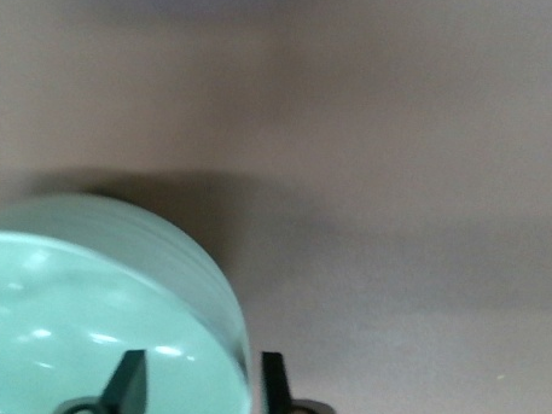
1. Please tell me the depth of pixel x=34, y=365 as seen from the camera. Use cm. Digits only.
20.4
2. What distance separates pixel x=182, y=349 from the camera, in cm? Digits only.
21.8
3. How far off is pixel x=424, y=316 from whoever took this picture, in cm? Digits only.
21.1
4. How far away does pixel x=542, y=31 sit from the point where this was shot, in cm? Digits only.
13.9
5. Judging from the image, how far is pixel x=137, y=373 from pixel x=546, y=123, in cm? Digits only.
15.1
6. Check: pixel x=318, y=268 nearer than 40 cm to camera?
Yes.
